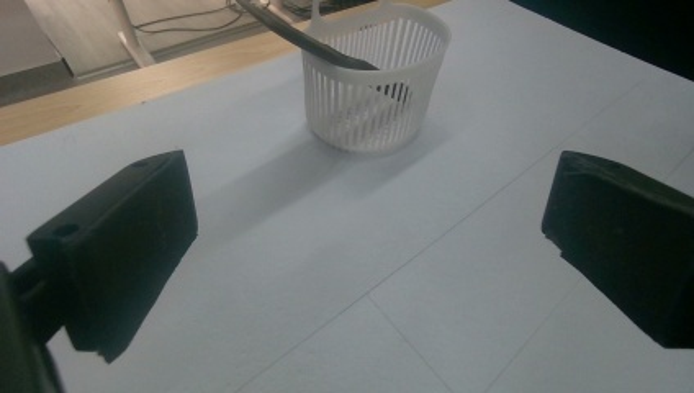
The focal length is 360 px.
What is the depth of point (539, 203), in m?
0.32
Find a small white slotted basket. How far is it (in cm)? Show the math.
Position in the image: (367, 105)
Edges: (305, 76), (436, 76)
Size in pixels = 436 - 305 = 131 px
Physical size ~ 11.2 cm
Depth = focal length * physical size / size in pixels = 360 * 11.2 / 131 = 30.8 cm
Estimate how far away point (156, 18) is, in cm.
169.7
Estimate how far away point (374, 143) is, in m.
0.32
